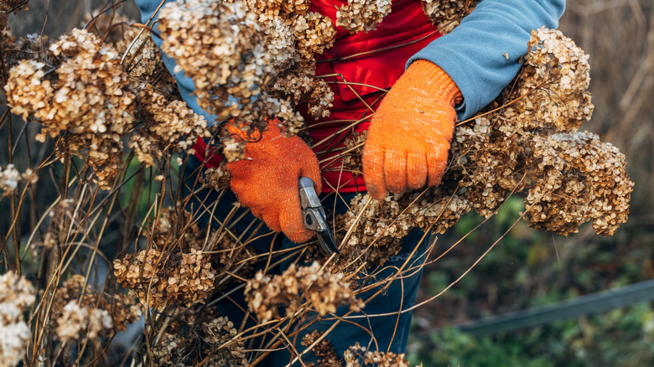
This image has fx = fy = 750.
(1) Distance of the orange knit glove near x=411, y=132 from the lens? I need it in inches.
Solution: About 30.3 inches
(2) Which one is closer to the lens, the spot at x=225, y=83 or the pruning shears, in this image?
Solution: The spot at x=225, y=83
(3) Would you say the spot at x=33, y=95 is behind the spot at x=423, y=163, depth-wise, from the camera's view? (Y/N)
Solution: N
